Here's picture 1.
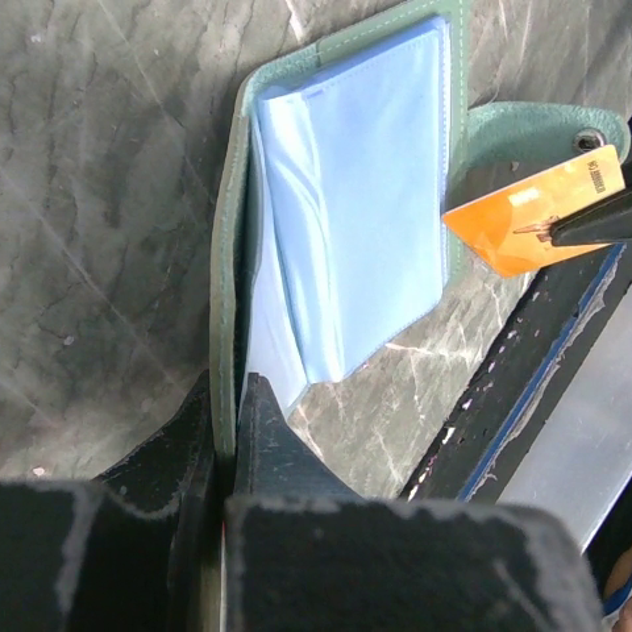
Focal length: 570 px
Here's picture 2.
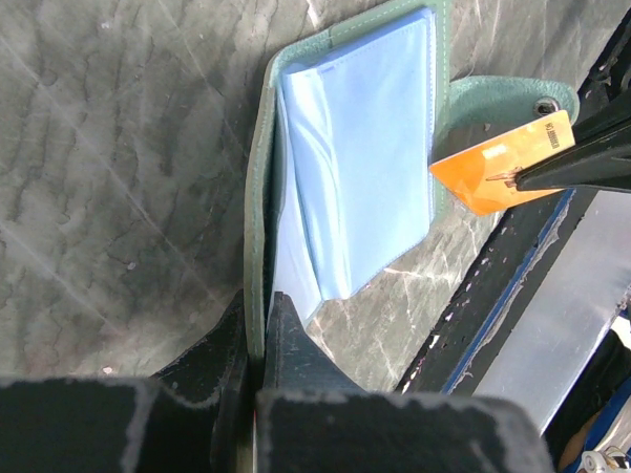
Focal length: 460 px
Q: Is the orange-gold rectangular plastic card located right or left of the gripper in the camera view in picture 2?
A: Right
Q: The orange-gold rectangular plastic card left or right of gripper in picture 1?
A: Right
